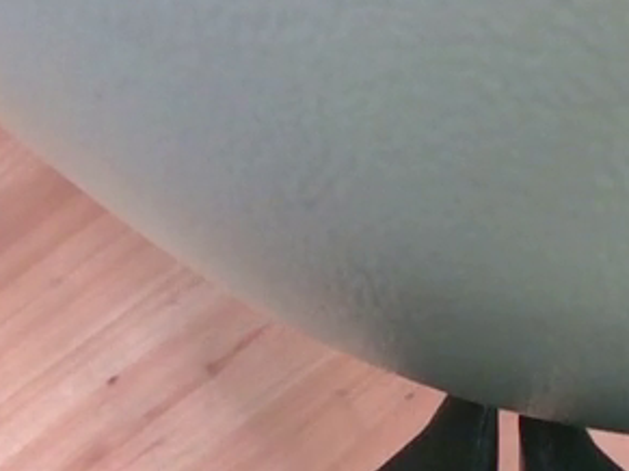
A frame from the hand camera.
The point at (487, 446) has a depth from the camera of 10.9 centimetres.
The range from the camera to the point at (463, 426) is 11.3 centimetres.
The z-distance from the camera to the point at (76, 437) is 25.8 centimetres.
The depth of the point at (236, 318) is 25.3 centimetres.
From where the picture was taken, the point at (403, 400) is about 24.8 centimetres away.
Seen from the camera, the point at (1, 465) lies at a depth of 26.0 centimetres.
